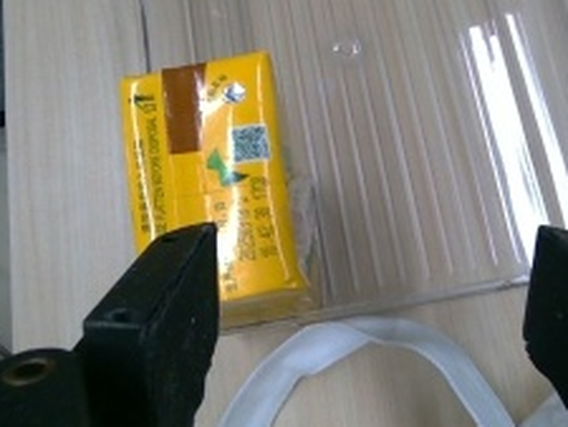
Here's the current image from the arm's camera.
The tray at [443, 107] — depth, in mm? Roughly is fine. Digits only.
259
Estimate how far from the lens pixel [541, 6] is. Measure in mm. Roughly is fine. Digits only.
267
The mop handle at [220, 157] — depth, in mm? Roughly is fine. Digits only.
No mop handle in view
